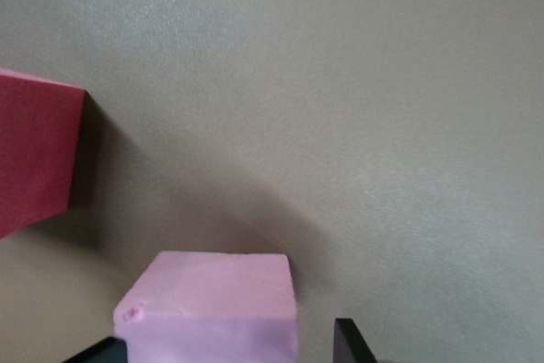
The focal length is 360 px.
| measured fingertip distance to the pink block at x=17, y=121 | 12 cm |
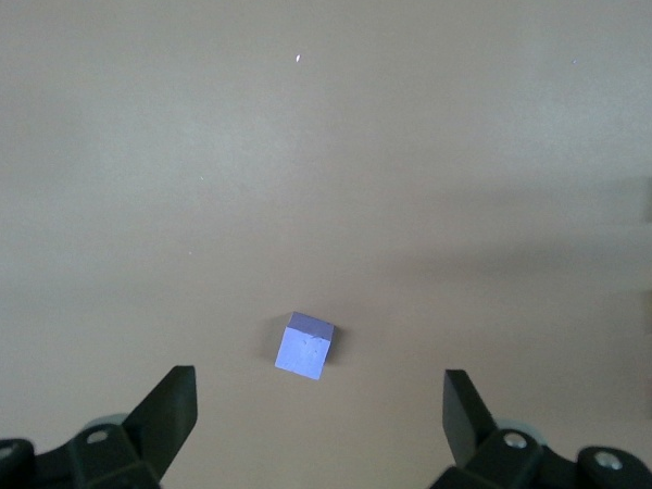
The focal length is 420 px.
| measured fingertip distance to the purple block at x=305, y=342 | 40 cm |
